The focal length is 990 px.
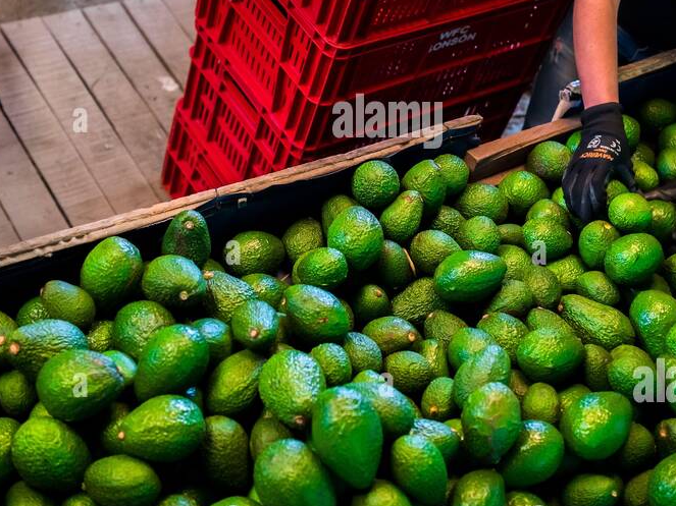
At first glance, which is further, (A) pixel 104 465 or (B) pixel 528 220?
(B) pixel 528 220

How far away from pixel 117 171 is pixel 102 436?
90.5 inches

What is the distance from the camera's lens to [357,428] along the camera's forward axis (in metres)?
1.86

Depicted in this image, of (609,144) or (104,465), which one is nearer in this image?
(104,465)

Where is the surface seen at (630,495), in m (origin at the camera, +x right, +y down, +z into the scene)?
(0.63, 0.52, 2.17)

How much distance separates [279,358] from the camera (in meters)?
2.05

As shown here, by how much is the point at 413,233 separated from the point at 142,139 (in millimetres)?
2054

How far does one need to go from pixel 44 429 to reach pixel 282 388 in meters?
0.46

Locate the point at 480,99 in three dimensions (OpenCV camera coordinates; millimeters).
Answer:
(544, -586, 3734)

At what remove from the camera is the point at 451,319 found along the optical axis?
2475 mm

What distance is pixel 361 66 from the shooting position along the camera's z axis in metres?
3.07

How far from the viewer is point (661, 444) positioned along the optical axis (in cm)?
220

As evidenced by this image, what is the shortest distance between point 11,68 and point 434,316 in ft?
9.21

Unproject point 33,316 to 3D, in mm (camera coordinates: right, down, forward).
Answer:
(-694, 141, 2327)

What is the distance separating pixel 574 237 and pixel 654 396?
2.11 ft

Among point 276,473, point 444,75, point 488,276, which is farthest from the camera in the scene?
point 444,75

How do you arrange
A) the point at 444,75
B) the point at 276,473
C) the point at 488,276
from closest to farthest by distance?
the point at 276,473
the point at 488,276
the point at 444,75

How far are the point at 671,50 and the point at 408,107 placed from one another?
3.16 feet

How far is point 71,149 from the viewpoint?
4254mm

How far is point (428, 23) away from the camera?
3097 mm

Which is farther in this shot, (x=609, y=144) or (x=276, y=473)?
(x=609, y=144)

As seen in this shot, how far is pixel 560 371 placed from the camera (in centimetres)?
228

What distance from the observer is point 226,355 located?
7.26ft
